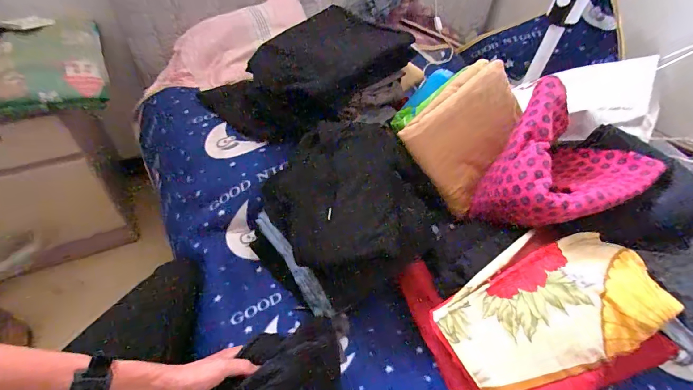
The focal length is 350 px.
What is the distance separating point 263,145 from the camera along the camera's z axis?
0.832 meters

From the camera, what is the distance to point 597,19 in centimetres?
115.2

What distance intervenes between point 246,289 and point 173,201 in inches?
11.22

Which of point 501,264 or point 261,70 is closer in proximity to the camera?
point 501,264

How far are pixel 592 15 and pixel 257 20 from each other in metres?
1.104

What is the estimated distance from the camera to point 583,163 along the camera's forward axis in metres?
0.761

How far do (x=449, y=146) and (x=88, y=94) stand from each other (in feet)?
3.137

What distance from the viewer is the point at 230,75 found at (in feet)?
3.809

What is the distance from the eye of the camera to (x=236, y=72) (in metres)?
1.159

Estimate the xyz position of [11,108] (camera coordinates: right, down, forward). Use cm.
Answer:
(-86.0, -22.3, 90.8)

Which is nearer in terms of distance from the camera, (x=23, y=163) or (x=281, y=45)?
(x=281, y=45)

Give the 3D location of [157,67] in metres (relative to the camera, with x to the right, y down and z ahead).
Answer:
(-0.681, -0.458, 1.273)

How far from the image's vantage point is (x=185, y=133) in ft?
2.979

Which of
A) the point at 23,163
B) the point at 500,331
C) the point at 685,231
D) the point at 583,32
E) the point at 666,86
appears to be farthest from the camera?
the point at 583,32

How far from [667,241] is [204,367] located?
0.884 m

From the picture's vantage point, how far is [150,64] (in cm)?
125.4

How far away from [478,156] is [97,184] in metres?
1.184

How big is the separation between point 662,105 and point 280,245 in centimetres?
104.1

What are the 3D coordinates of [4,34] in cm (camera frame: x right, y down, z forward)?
(-97.6, -45.7, 100.8)

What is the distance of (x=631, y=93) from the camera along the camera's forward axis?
0.744 meters

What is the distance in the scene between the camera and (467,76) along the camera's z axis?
0.768 meters

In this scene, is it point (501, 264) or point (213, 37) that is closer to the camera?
point (501, 264)

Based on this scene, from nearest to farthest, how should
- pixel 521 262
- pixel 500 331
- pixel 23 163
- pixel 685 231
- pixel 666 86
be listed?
pixel 500 331
pixel 521 262
pixel 685 231
pixel 666 86
pixel 23 163
